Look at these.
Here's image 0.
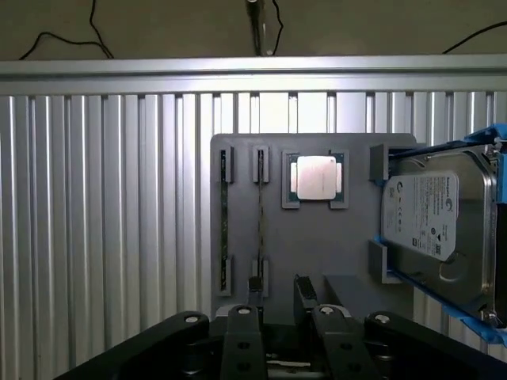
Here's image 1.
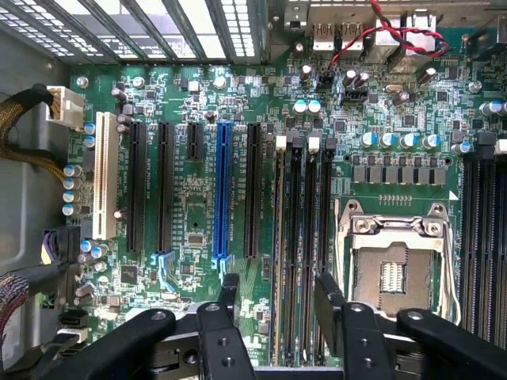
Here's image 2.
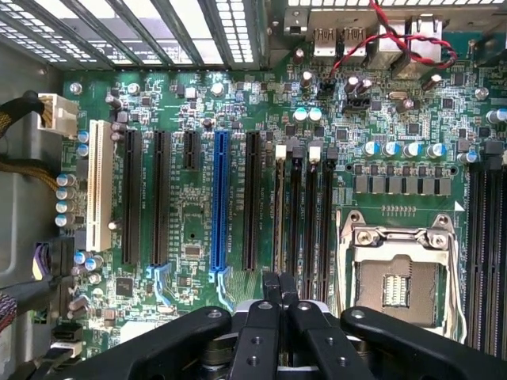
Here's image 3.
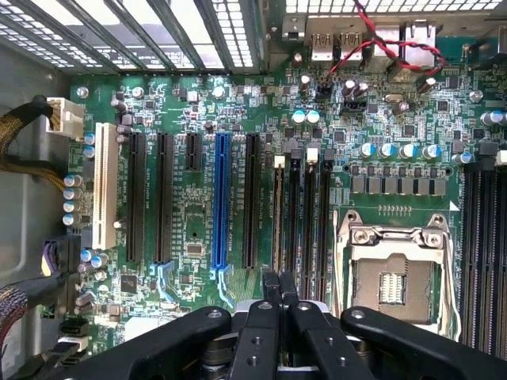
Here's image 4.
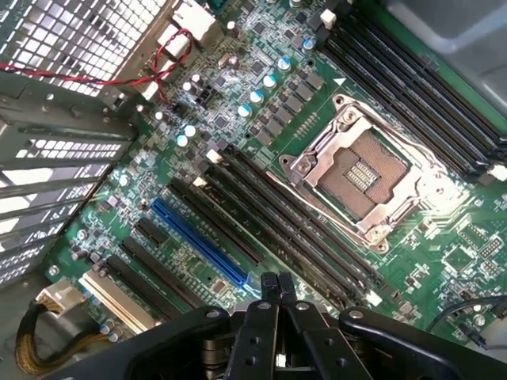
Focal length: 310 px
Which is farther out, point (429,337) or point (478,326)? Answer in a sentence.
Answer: Point (478,326), it's more distant.
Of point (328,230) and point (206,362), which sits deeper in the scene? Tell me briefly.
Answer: Point (328,230), by depth.
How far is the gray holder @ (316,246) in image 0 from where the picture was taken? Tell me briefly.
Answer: Somewhere near 12.5 in.
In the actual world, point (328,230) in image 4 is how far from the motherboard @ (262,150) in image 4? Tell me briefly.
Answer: Straight line: 2.9 in.
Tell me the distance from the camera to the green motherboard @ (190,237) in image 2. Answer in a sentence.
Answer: The green motherboard @ (190,237) in image 2 sits about 8.3 in away.
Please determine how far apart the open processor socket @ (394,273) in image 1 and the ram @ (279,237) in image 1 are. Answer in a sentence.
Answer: My estimate is 3.1 in.
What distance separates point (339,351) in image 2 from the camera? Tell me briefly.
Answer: 3.1 in or so.
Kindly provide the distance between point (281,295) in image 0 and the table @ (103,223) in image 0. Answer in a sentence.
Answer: I'd say 8.0 in.
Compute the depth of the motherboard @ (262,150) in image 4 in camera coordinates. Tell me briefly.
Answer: About 8.8 in from the camera.
